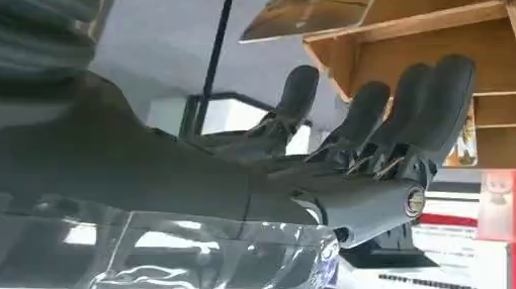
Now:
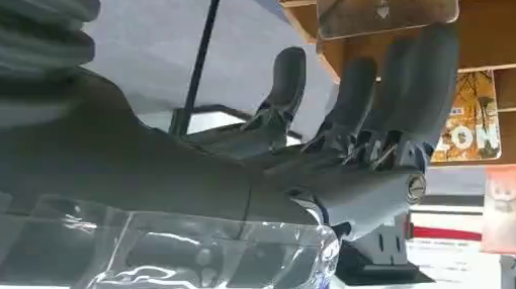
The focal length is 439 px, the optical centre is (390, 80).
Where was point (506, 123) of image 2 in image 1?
[481, 137]
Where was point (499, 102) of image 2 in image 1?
[476, 120]
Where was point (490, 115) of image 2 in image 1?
[468, 130]
